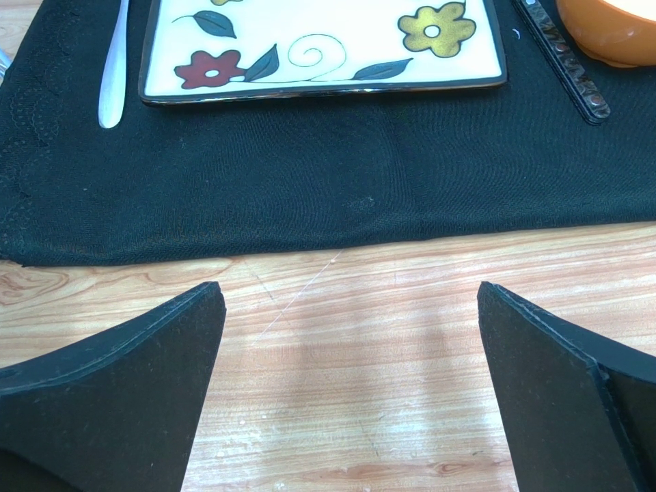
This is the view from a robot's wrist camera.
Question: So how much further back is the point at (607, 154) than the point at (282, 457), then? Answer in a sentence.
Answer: The distance from the camera to the point at (607, 154) minus the distance to the point at (282, 457) comes out to 44 mm.

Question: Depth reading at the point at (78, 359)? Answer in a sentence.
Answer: The camera is separated from the point at (78, 359) by 86 mm.

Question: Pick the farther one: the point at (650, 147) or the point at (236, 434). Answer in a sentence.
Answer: Depth comparison of the point at (650, 147) and the point at (236, 434): the farther is the point at (650, 147).

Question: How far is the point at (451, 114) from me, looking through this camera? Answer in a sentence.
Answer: From the lens, the point at (451, 114) is about 251 mm away.

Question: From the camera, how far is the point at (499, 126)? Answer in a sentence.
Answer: As far as I can tell, the point at (499, 126) is 246 mm from the camera.

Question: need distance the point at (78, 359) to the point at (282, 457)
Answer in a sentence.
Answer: The actual distance between the point at (78, 359) and the point at (282, 457) is close to 128 mm.

